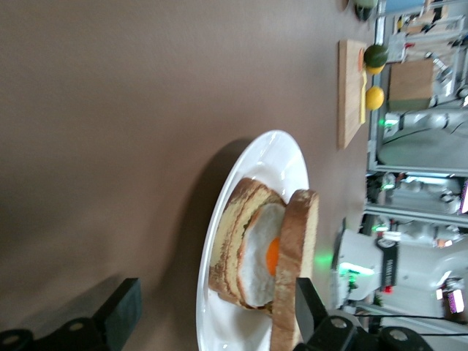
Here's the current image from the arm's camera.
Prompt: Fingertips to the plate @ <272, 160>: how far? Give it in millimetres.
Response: It measures 141mm.

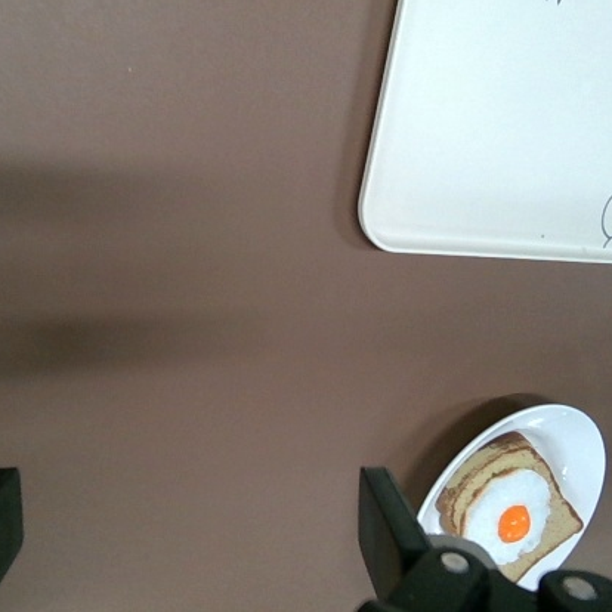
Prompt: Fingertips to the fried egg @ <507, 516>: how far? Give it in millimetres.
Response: It measures 438mm.

